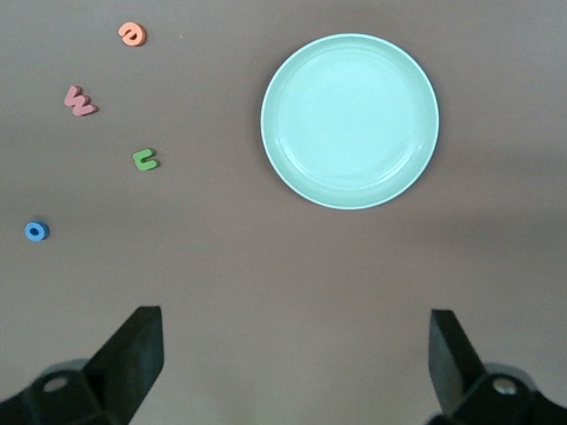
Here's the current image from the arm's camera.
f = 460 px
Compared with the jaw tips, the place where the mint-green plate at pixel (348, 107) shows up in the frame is higher.
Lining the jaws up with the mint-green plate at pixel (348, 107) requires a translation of 3.6 centimeters right and 7.0 centimeters up.
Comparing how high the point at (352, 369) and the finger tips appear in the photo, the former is lower.
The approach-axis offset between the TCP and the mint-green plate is 36.9 centimeters.
